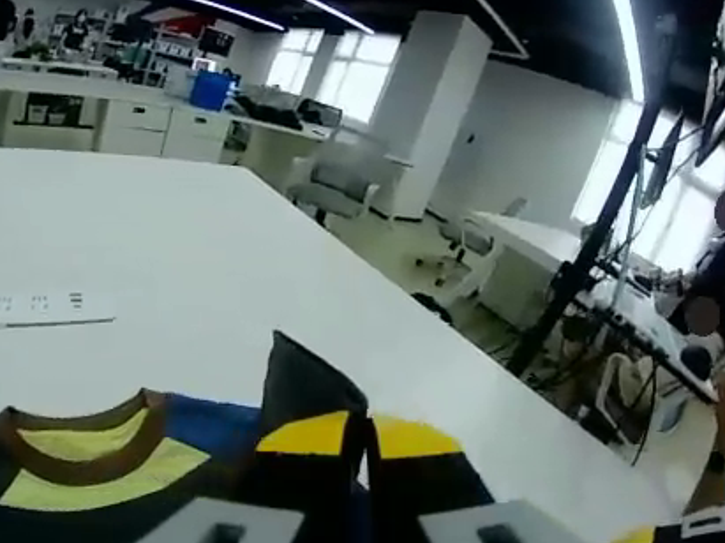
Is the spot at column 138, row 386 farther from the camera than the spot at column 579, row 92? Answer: No.
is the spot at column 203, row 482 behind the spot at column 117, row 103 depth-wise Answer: No.
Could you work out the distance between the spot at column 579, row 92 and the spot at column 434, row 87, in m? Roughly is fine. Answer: 2.04
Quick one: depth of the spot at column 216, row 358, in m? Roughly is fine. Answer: 0.32
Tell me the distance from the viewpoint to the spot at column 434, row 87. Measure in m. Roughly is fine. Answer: 3.95
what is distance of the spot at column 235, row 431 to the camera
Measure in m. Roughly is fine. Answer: 0.26
